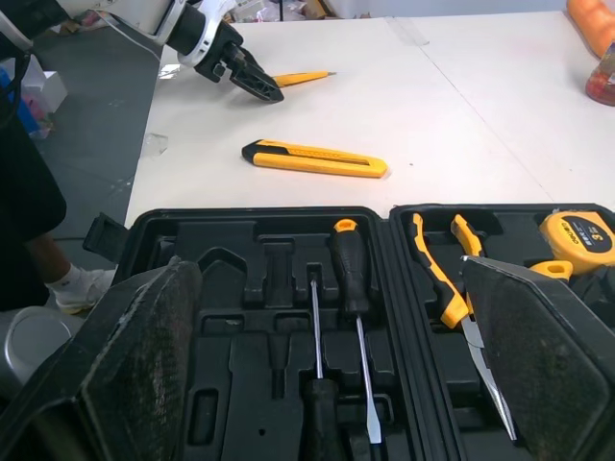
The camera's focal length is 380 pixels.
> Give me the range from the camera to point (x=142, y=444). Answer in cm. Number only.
6.2
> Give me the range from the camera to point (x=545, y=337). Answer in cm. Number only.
6.7
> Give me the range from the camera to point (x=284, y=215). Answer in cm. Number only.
30.1
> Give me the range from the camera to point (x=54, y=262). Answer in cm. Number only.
89.9
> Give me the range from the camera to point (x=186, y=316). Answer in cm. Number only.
8.8
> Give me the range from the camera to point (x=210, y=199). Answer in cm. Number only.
34.6
